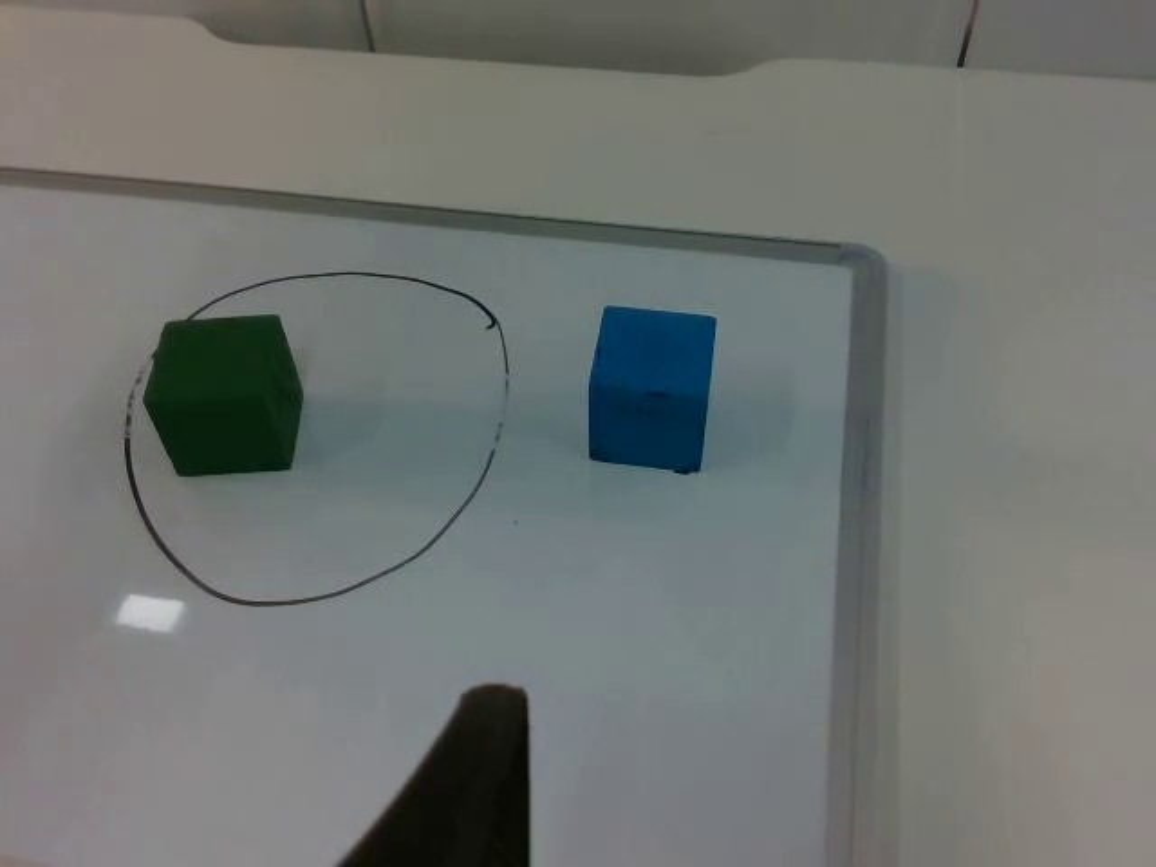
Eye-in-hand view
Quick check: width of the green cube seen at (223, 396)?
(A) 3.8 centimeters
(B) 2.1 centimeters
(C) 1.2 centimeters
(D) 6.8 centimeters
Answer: (D)
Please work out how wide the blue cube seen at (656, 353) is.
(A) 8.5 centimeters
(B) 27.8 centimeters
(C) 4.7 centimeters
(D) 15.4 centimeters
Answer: (C)
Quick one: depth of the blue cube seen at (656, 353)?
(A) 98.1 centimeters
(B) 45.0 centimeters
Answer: (B)
